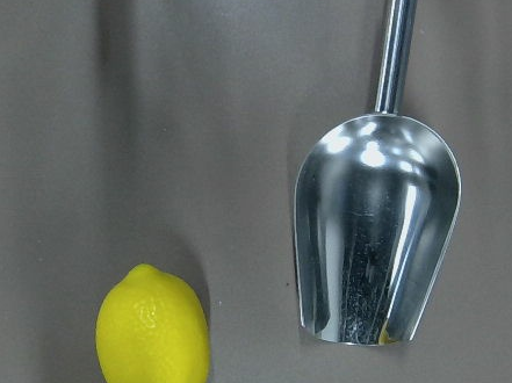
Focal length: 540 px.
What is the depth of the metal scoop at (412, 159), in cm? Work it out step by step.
Real span ~ 8.1 cm
Opposite edges: (328, 132), (460, 175)
Span in the image = sqrt((460 - 328)**2 + (175 - 132)**2) = 139 px
Depth = focal length * real span / span in the image = 540 * 8.1 / 139 = 31.5 cm
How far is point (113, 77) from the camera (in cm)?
35.6
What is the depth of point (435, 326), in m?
0.350
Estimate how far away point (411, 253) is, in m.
0.324
